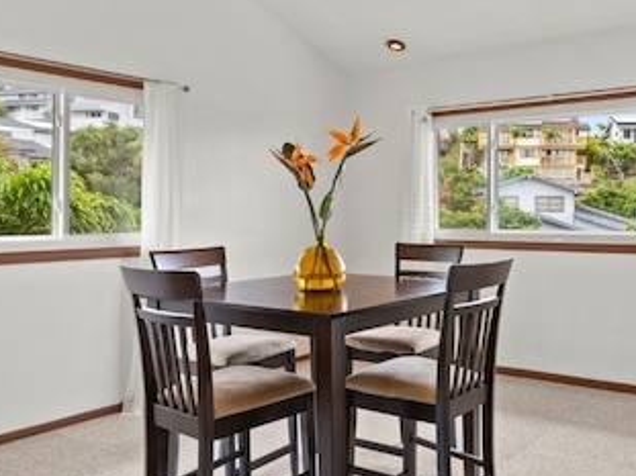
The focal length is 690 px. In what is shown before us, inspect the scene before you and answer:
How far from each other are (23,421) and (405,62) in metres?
3.31

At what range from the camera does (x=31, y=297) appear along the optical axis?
380cm

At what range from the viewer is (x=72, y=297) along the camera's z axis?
156 inches

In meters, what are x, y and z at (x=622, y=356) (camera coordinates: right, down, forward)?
(1.87, 0.73, 3.98)

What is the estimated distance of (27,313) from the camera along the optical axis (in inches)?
149

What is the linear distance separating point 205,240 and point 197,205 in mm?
225

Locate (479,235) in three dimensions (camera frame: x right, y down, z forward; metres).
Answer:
(1.15, -0.01, 4.73)

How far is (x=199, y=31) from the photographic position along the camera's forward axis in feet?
14.5

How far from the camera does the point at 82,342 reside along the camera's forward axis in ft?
13.1

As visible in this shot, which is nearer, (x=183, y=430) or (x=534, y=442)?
(x=183, y=430)

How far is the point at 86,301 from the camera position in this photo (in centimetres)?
401

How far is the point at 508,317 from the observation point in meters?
4.52

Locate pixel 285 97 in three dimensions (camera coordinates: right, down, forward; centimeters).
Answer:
(-21, -101, 499)

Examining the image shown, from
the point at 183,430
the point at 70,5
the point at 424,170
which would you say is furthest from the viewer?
the point at 424,170

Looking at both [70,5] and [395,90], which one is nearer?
[70,5]

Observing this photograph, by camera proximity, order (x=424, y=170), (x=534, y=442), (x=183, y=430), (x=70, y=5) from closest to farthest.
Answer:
(x=183, y=430) → (x=534, y=442) → (x=70, y=5) → (x=424, y=170)

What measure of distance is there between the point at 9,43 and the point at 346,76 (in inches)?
98.8

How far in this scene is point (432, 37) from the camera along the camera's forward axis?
181 inches

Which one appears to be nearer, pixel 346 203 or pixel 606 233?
pixel 606 233

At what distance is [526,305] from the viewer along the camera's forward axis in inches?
175

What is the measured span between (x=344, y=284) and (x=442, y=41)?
2558mm

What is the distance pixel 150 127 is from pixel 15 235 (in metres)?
0.90

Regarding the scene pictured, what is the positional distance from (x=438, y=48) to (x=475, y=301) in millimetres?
3002
